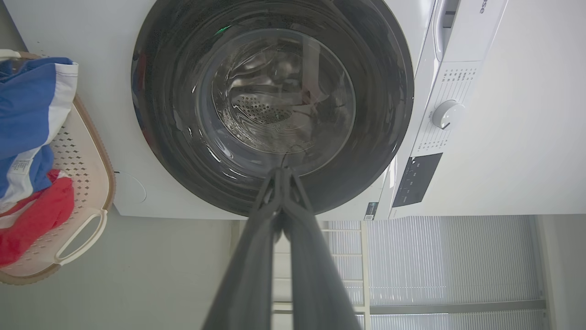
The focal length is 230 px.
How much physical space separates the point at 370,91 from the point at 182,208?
0.531 metres

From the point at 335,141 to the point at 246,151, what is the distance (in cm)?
20.8

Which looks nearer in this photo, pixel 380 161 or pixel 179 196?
pixel 380 161

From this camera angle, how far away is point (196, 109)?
438 mm

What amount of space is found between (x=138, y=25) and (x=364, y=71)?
37.9cm

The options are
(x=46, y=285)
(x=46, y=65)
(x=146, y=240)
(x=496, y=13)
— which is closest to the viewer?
(x=46, y=65)

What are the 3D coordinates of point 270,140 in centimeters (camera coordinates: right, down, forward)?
(-4.7, -4.4, 51.1)

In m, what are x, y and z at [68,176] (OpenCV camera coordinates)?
(-0.437, 0.033, 0.427)

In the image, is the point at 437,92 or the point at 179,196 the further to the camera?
the point at 179,196

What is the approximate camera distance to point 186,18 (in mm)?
323

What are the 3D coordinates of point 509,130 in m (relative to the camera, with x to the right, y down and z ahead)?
(0.496, -0.065, 0.488)

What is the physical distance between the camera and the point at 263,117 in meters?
0.486

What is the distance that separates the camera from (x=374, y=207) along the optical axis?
57.5 centimetres

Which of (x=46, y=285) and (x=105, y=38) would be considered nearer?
(x=105, y=38)

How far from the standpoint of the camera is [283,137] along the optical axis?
1.649ft

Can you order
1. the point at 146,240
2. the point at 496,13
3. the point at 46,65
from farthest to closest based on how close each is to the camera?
the point at 146,240, the point at 496,13, the point at 46,65

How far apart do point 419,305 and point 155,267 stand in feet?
5.786

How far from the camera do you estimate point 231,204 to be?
51.5cm

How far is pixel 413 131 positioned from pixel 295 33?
0.985ft

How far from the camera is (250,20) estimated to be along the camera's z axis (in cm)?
34.2

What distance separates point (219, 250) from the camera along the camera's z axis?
1489mm

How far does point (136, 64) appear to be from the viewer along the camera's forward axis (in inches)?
14.06

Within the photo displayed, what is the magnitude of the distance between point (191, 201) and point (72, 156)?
257 millimetres
